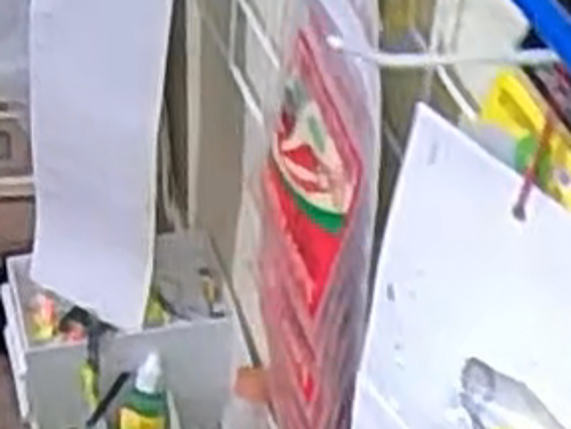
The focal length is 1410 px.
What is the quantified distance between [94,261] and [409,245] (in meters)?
0.495

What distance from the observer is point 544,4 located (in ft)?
1.333

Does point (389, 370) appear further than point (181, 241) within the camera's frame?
No

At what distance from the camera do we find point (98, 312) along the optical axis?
0.961m

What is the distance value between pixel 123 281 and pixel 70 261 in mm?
39

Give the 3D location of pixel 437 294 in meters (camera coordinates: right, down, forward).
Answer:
(0.051, 0.027, 0.479)

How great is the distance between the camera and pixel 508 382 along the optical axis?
0.466 meters

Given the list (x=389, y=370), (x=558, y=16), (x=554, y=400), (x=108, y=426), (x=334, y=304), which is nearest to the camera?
(x=558, y=16)

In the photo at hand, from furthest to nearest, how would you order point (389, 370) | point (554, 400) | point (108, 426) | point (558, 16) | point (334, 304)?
point (108, 426) > point (334, 304) > point (389, 370) > point (554, 400) > point (558, 16)

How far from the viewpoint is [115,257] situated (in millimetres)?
939

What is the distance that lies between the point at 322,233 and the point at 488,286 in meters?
0.165

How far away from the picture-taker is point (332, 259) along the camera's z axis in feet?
2.004

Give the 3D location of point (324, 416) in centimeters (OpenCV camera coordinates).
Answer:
(1.8, 9.7, 68.3)

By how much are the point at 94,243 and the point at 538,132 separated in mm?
553

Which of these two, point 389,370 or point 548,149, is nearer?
point 548,149

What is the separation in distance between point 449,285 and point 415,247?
0.056ft

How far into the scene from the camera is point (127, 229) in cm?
92.4

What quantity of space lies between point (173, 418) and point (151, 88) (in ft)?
0.744

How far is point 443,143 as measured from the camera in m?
0.454

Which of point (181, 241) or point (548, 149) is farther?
point (181, 241)

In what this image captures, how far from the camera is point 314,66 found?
630 mm

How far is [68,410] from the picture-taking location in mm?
935

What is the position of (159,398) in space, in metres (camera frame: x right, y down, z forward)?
(-0.083, 0.120, 0.923)
